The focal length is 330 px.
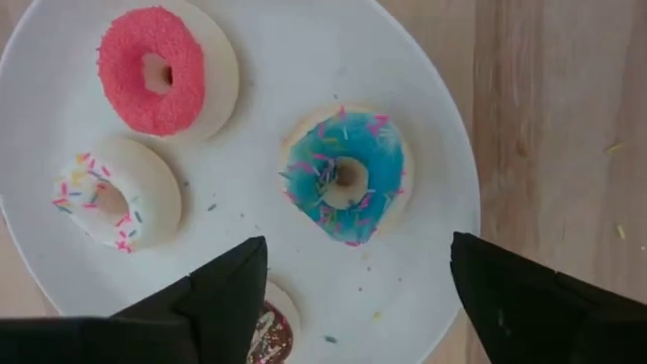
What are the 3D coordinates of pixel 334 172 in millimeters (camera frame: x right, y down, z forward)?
(3, -5, 116)

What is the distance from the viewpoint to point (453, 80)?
0.379ft

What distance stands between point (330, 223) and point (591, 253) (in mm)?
104

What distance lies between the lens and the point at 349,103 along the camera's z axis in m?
0.120

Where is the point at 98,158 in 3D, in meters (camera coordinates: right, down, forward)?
(-0.091, -0.011, 0.129)

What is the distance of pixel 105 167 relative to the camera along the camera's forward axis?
129 mm

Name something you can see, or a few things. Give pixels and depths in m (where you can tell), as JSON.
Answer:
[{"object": "white plate", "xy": [435, 92]}, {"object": "small brown donut", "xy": [265, 334], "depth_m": 0.148}, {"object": "small blue donut", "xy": [346, 176], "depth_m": 0.117}, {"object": "white-and-pink sprinkled donut", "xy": [106, 197], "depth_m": 0.140}, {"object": "small red donut", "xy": [153, 69], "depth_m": 0.117}]

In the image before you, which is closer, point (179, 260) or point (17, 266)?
point (179, 260)

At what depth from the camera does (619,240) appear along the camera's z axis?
123 mm

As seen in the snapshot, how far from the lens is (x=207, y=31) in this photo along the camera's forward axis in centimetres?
11.4

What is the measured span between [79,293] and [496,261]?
191 mm

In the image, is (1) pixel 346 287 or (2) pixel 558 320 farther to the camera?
(1) pixel 346 287

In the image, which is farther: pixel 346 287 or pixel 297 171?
pixel 346 287

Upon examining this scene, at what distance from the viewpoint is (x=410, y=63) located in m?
0.107

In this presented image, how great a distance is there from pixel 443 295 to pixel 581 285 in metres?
0.066

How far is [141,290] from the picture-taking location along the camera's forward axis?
0.559 ft

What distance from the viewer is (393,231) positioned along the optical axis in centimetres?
13.0

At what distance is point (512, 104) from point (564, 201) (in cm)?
4.3
